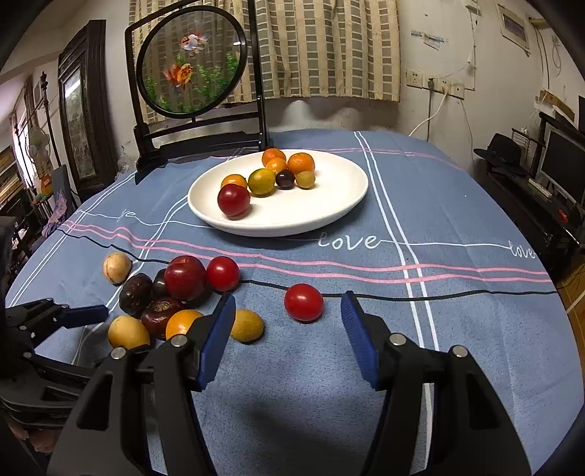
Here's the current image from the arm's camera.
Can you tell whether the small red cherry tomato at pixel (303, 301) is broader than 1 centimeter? Yes.
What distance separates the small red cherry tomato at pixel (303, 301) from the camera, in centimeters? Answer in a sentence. The range from the camera to the small red cherry tomato at pixel (303, 301) is 15.9 centimeters.
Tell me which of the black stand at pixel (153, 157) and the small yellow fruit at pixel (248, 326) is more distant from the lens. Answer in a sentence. Of the black stand at pixel (153, 157) and the small yellow fruit at pixel (248, 326), the one sitting further away is the black stand.
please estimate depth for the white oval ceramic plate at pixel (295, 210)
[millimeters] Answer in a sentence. In camera coordinates, the white oval ceramic plate at pixel (295, 210) has a depth of 287 millimeters.
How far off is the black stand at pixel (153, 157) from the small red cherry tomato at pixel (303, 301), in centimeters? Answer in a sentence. The vector from the small red cherry tomato at pixel (303, 301) to the black stand at pixel (153, 157) has a length of 59.2 centimeters.
